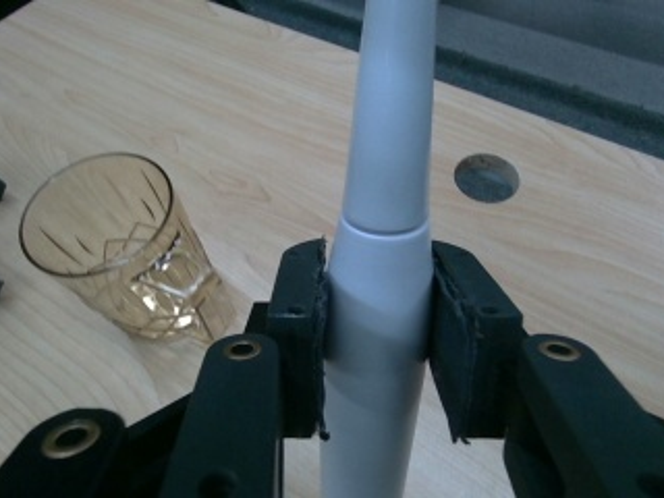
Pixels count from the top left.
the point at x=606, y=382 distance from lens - 6 centimetres.
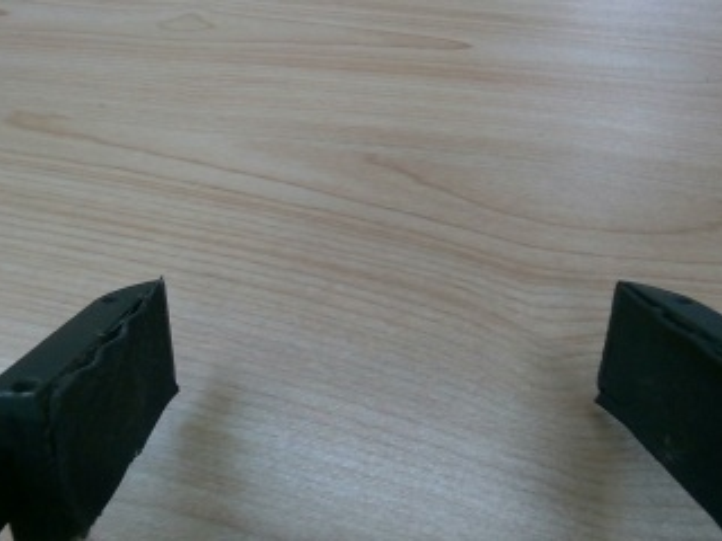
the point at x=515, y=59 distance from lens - 16 centimetres.
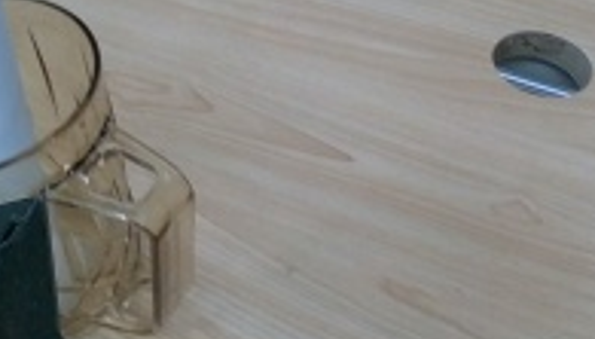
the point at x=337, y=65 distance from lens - 34 centimetres.
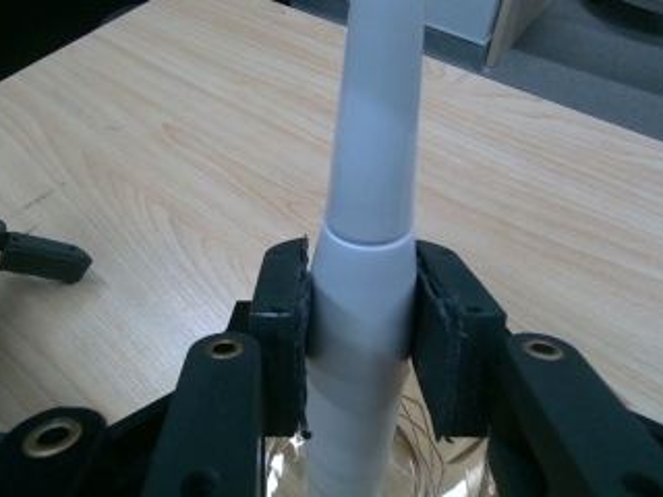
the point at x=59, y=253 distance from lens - 23 centimetres.
